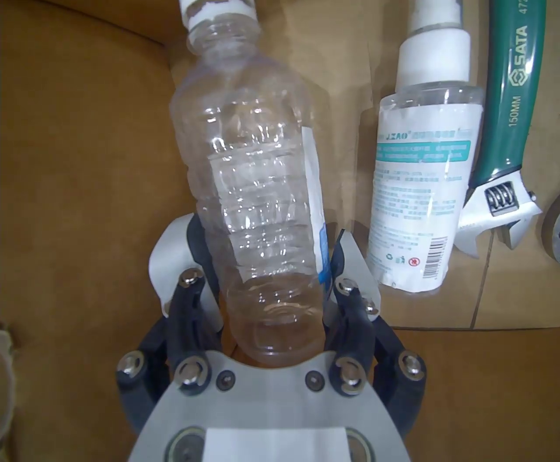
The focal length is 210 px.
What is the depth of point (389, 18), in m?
0.087
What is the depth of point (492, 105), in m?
0.083
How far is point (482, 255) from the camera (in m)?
0.117
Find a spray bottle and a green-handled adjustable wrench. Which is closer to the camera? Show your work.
Spray bottle: pixel (428, 124), depth ≈ 7.3 cm
Green-handled adjustable wrench: pixel (500, 201), depth ≈ 9.5 cm
Compare the depths: 7.3 < 9.5
Closer: spray bottle
